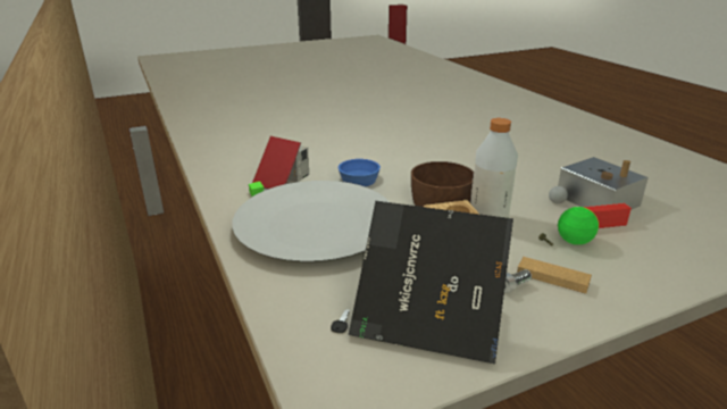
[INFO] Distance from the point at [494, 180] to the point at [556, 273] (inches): 7 in
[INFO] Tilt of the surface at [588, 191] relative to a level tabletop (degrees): 90°
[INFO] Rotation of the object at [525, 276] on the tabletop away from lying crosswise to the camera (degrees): 28°
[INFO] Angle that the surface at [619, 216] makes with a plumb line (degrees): 0°
